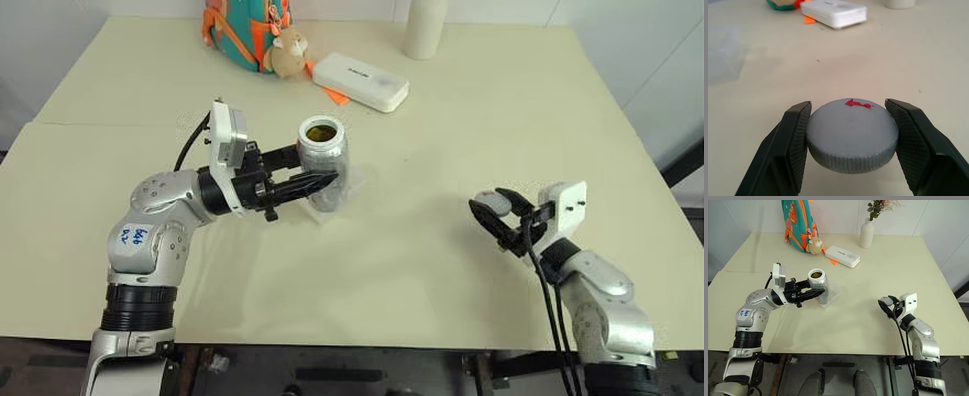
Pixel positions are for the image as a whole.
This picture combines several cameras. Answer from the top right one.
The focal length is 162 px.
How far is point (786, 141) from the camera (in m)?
0.061
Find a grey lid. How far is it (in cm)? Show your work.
Location: (852, 135)
Endpoints: (806, 136), (898, 136)
Size in pixels = 898 - 806 = 92 px
True size ≈ 4.3 cm
Depth = focal length × true size / size in pixels = 162 × 4.3 / 92 = 7.6 cm
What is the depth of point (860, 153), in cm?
6.6
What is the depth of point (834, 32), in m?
0.329
